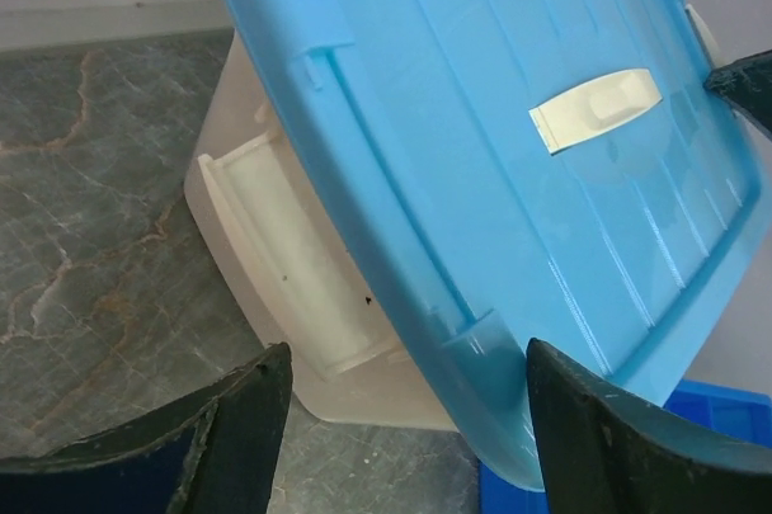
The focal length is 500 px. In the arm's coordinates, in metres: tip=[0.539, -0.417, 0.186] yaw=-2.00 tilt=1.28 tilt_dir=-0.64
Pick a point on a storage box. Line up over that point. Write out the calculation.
Storage box: at (287, 273)
Spot straight below the gripper: (407, 357)
Gap right in the picture ≈ -0.029 m
Gap up in the picture ≈ 0.031 m
Picture right, in the arm's axes = (cos(yaw), sin(yaw)) = (cos(-2.00), sin(-2.00)) = (-0.416, -0.909)
Picture up, in the arm's axes = (-sin(yaw), cos(yaw)) = (0.909, -0.416)
Move = gap right * picture right + gap up * picture up = -0.029 * (-0.416, -0.909) + 0.031 * (0.909, -0.416) = (0.040, 0.013) m
Goal = tip + move = (0.539, -0.417) + (0.040, 0.013) = (0.579, -0.404) m
Distance to move = sqrt(0.040^2 + 0.013^2) = 0.042 m
Already lined up (within 0.02 m)? 0.042 >= 0.02, so no
